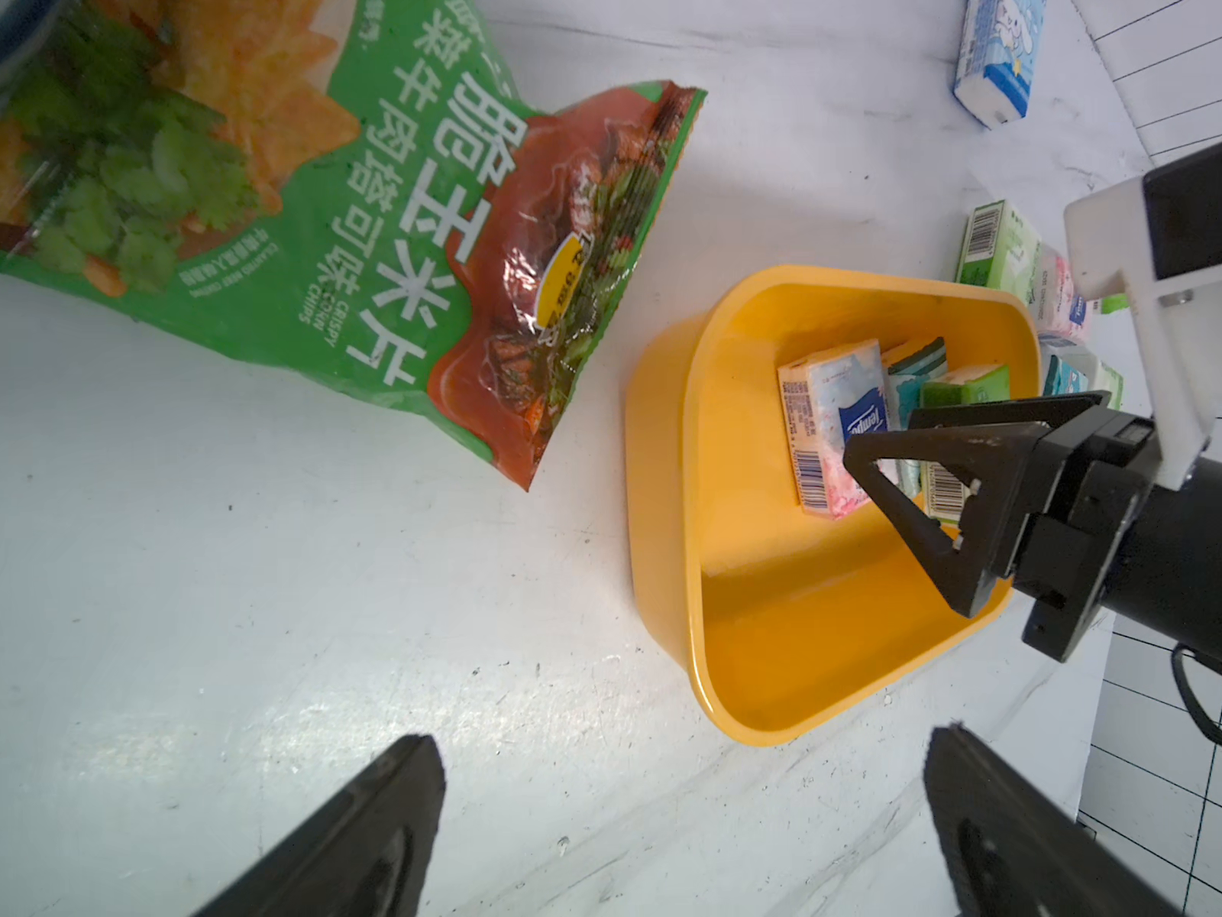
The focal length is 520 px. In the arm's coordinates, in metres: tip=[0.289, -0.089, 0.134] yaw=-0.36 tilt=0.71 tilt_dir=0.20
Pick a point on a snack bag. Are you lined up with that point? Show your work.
Snack bag: pixel (357, 221)
Where the gripper would land, going straight down: (482, 576)
Offset right in the image ≈ -0.036 m
Offset up in the image ≈ 0.100 m
Image right, in the arm's axes = (cos(yaw), sin(yaw)) = (cos(-0.36), sin(-0.36)) = (0.936, -0.352)
Image up, in the arm's axes = (-sin(yaw), cos(yaw)) = (0.352, 0.936)
Move = offset right × image right + offset up × image up = -0.036 × (0.936, -0.352) + 0.100 × (0.352, 0.936) = (0.002, 0.106) m
New position = tip + move = (0.289, -0.089) + (0.002, 0.106) = (0.291, 0.017) m
Length of the move = √(0.002² + 0.106²) = 0.106 m
Lined up (within 0.02 m)? 0.106 ≥ 0.02, so no
